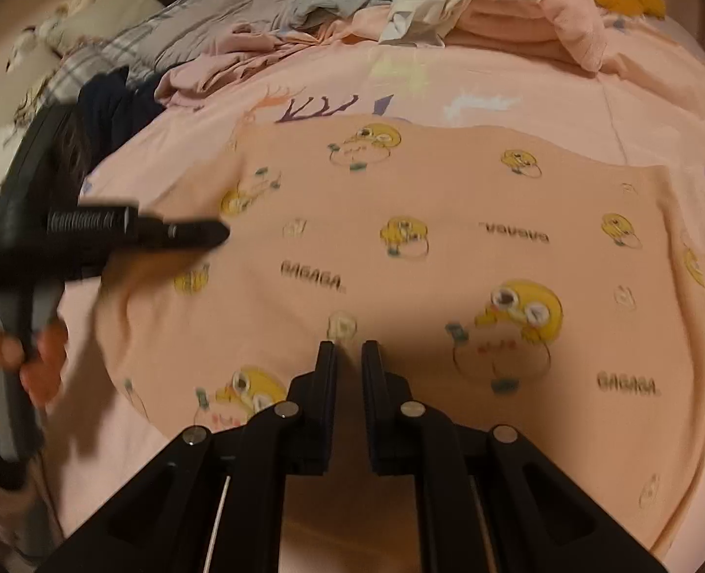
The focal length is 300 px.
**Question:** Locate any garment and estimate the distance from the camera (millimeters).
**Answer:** (424, 260), 132 millimeters

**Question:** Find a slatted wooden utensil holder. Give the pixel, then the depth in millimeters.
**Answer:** No slatted wooden utensil holder in this image

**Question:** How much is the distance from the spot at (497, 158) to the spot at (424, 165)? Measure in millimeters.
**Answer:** Roughly 46 millimeters

